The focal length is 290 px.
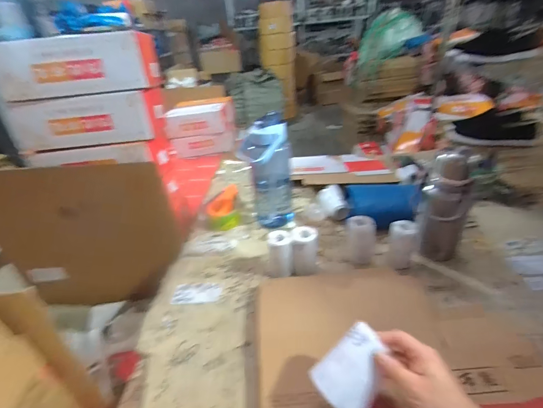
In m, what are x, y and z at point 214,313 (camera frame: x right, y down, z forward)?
(-0.116, 0.219, 0.583)

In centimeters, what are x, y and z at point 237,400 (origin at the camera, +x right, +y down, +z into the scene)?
(-5.3, 30.2, 44.5)

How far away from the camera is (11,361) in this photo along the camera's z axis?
0.351m

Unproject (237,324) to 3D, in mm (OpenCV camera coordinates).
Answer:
(-65, 230, 556)

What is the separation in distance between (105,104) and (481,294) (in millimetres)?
875

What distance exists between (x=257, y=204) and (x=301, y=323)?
374 millimetres

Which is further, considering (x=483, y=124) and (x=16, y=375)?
(x=483, y=124)

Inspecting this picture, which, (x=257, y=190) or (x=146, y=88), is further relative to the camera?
(x=257, y=190)

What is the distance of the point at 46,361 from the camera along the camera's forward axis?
40.4 cm

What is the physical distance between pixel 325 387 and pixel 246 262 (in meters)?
0.364

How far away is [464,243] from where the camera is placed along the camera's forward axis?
2.139 ft

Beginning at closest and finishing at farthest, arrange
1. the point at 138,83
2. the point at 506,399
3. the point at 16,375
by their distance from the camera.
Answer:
the point at 16,375
the point at 506,399
the point at 138,83

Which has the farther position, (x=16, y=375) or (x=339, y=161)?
(x=339, y=161)

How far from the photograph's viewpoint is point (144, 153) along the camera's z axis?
714 millimetres

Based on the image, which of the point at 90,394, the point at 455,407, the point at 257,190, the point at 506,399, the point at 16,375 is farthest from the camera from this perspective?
the point at 257,190

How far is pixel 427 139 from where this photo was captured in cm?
148.8

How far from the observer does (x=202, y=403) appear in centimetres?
44.4

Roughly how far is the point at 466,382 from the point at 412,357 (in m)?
0.180

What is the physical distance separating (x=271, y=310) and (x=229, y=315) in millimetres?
112

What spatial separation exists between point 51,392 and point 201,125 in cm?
131.5

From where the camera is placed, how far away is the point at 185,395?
0.455m

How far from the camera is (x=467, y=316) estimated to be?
54.7 cm

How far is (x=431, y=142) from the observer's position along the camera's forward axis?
1437 millimetres
